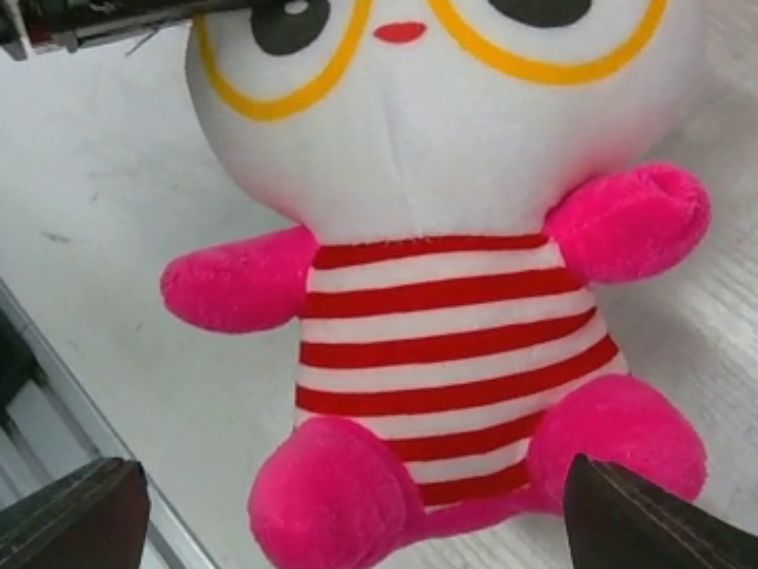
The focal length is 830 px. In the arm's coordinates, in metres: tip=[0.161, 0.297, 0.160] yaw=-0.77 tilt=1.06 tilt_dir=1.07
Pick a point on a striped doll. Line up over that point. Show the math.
Striped doll: at (447, 116)
Spot straight below the gripper: (444, 468)
Error right in the image ≈ 0.010 m
Error up in the image ≈ 0.078 m
Image right, in the arm's axes = (cos(yaw), sin(yaw)) = (cos(-0.77), sin(-0.77)) = (0.718, -0.696)
Image up, in the arm's axes = (-sin(yaw), cos(yaw)) = (0.696, 0.718)
Move = error right × image right + error up × image up = 0.010 × (0.718, -0.696) + 0.078 × (0.696, 0.718) = (0.061, 0.049) m
Target = tip + move = (0.161, 0.297) + (0.061, 0.049) = (0.222, 0.346) m
Distance to move = √(0.061² + 0.049²) = 0.078 m
Lined up already (within 0.02 m)? 0.078 ≥ 0.02, so no
